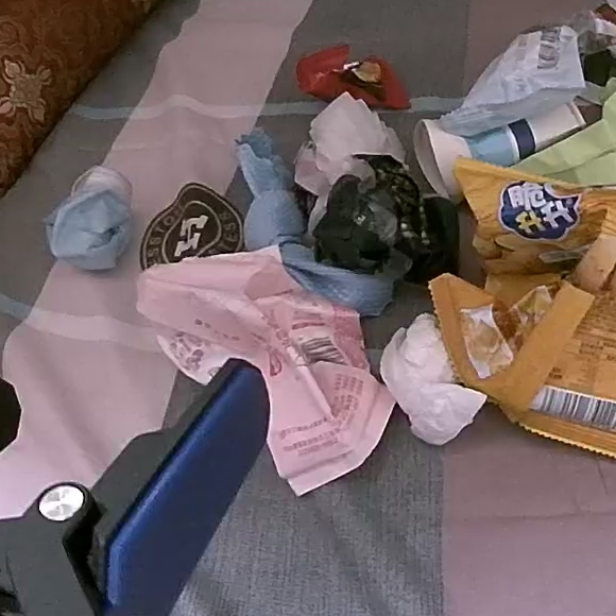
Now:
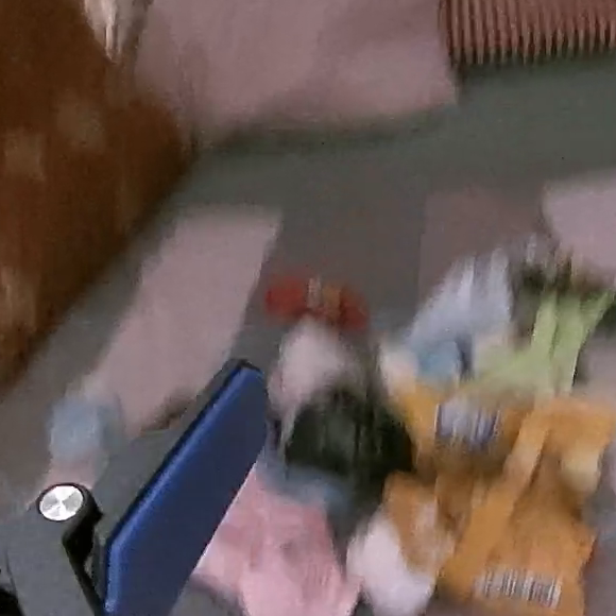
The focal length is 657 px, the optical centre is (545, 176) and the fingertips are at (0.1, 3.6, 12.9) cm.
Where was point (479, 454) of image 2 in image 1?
[553, 237]
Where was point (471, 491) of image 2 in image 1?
[533, 295]
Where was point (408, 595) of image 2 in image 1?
[453, 413]
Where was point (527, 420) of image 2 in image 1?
[614, 202]
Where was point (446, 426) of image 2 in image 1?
[515, 201]
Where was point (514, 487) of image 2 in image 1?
[587, 289]
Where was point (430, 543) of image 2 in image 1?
[482, 354]
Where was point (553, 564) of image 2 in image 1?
out of view
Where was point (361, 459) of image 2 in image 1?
[404, 245]
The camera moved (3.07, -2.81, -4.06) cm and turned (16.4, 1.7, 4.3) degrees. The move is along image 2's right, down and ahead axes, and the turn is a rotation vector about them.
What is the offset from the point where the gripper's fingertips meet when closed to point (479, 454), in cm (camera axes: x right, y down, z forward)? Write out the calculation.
Match in image 1: (553, 237)
Lens distortion: too large to triangulate
Depth by eye ≈ 28.8 cm
Right of the camera ≈ -3.1 cm
Down from the camera ≈ 13.1 cm
From the fingertips = (right, down, depth) - fingertips = (-3.1, 13.1, 28.8) - (0.1, 3.6, 12.9) = (-3.2, 9.5, 15.9) cm
Would the fingertips close on that exact spot? no
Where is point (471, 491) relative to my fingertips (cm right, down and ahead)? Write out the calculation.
Match in image 1: (533, 295)
Lens distortion: too large to triangulate
Depth by eye ≈ 29.1 cm
Right of the camera ≈ -3.6 cm
Down from the camera ≈ 15.3 cm
From the fingertips = (right, down, depth) - fingertips = (-3.6, 15.3, 29.1) - (0.1, 3.6, 12.9) = (-3.7, 11.7, 16.2) cm
Would the fingertips close on that exact spot? no
